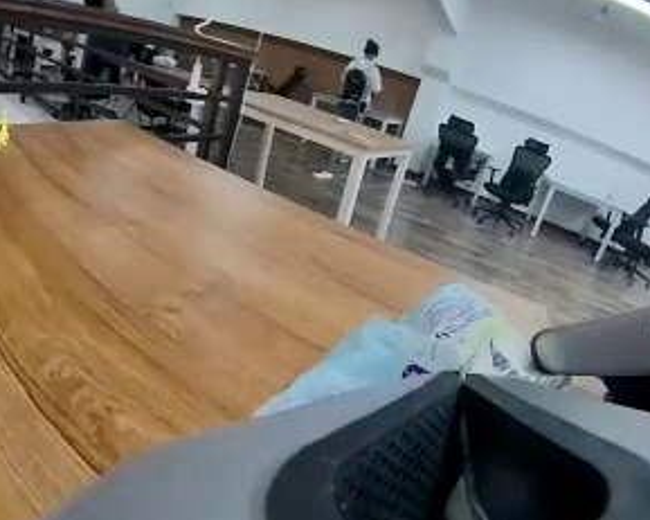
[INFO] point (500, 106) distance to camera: 12.3 ft.
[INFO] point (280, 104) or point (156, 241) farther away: Point (280, 104).
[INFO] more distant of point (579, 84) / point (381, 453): Point (579, 84).
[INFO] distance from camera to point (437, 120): 13.8 ft.
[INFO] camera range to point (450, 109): 13.4 ft.
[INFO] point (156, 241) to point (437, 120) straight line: 15.0 ft.
